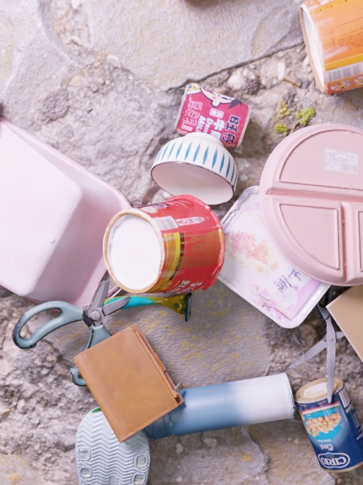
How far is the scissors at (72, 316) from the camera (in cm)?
85.8
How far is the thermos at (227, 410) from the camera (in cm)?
88.1
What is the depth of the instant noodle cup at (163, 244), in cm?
81.1
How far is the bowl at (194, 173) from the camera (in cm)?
83.3
